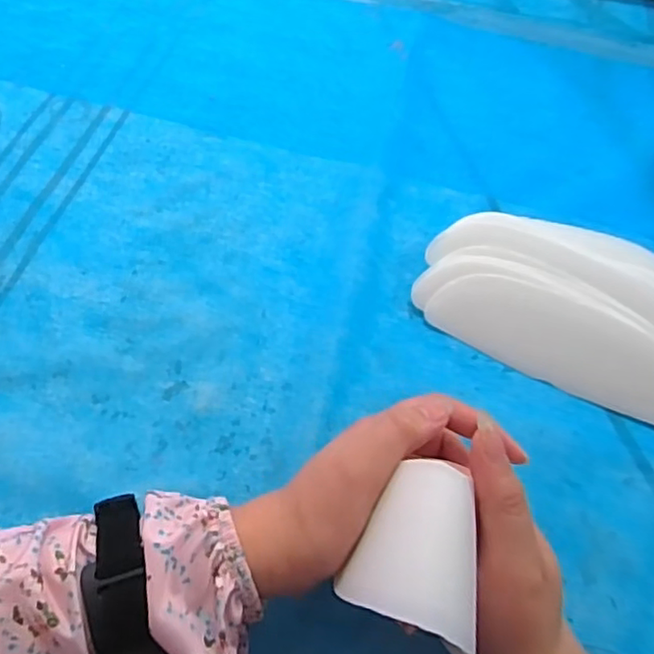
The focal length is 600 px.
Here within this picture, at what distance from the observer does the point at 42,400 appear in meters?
0.364

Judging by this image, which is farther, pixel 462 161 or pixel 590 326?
pixel 462 161

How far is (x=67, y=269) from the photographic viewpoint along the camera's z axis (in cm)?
41.3

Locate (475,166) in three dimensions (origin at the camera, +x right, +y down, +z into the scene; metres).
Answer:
(0.126, -0.144, 0.546)

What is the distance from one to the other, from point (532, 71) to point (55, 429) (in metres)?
0.569

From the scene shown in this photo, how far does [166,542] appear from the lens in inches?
10.82

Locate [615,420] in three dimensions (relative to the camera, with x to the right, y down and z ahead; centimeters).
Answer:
(18.0, 5.5, 44.3)

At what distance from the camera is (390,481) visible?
0.287 meters

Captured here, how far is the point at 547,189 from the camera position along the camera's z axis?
548 millimetres

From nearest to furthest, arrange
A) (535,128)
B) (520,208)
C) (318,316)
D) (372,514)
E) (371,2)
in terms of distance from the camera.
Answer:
(372,514) < (318,316) < (520,208) < (535,128) < (371,2)

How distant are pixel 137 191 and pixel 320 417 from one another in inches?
9.23

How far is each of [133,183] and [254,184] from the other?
0.335 ft

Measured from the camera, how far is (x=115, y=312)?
0.406 metres

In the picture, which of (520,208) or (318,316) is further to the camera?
(520,208)

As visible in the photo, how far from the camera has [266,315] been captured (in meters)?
0.432

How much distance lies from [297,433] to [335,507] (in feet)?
0.355

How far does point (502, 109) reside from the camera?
59.2 cm

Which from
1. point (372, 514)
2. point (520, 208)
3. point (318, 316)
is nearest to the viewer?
point (372, 514)

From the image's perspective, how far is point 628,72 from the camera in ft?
2.176

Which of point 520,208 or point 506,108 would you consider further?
point 506,108

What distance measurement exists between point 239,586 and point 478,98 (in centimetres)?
49.7

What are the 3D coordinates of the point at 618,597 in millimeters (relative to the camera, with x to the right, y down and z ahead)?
(150, 140, 383)

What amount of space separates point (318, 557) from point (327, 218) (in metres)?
0.274
